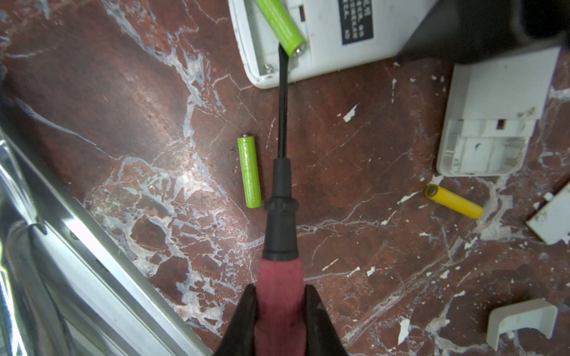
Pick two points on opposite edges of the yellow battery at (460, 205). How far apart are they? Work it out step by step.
True span ≈ 4.6 cm
Endpoints: (425, 188), (481, 215)
Span in pixels = √((481 - 425)² + (215 - 188)²) = 62 px
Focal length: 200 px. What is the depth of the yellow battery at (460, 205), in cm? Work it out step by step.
Distance = focal length · true span / span in pixels = 200 · 4.6 / 62 = 14.8 cm
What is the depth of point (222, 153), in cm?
13.1
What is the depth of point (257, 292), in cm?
8.4
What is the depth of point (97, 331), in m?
0.16
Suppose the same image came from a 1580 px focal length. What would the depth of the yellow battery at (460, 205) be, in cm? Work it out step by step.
Distance = focal length · true span / span in pixels = 1580 · 4.6 / 62 = 117.2 cm
